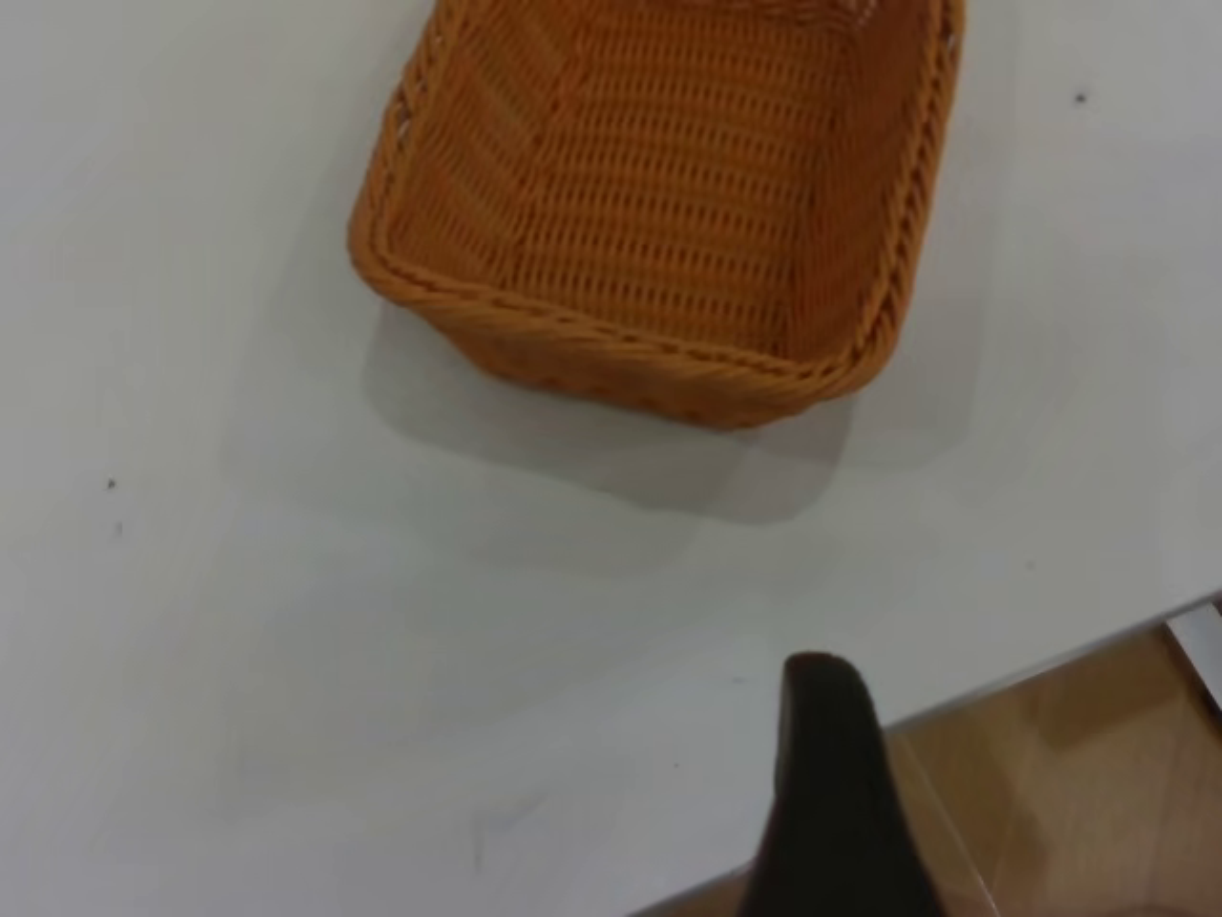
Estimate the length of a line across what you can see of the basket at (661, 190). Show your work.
Real size ≈ 20.7 cm
Edges: (352, 214), (928, 214)
Apparent size = 928 - 352 = 576 px
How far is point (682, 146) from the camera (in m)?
0.537
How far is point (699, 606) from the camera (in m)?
0.446
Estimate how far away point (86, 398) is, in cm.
49.4
